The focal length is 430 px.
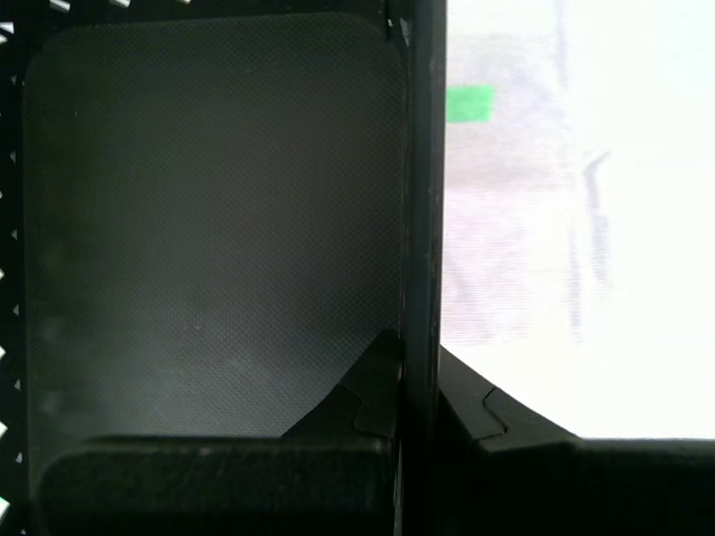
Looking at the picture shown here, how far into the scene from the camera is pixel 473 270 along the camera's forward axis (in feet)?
0.750

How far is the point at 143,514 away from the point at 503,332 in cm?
21.1

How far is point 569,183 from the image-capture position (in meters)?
0.226

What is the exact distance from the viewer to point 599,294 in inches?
8.79

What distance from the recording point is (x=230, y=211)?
0.492 ft

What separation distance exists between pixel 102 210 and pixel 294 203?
0.072m

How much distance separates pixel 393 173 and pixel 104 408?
0.134 metres

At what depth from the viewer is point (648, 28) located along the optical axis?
0.739 feet

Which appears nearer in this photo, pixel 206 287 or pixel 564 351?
pixel 206 287

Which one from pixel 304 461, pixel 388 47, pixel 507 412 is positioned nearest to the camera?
pixel 304 461

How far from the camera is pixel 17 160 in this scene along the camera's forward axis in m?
0.159

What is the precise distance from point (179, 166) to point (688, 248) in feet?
0.797

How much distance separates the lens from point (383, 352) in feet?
0.296

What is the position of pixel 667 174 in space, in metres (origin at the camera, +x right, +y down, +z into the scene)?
(0.157, -0.050, 0.223)

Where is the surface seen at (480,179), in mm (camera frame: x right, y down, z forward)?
(62, -48, 230)

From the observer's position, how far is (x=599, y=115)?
0.226 m

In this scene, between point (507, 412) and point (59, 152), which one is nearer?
point (507, 412)

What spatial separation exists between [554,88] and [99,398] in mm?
254

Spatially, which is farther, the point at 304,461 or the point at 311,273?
the point at 311,273

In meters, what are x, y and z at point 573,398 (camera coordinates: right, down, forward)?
(0.108, 0.066, 0.223)

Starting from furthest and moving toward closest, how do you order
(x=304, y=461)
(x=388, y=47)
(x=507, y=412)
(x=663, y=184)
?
1. (x=663, y=184)
2. (x=388, y=47)
3. (x=507, y=412)
4. (x=304, y=461)

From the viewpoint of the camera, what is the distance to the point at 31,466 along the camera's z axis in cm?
16.2

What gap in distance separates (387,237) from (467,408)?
0.084m
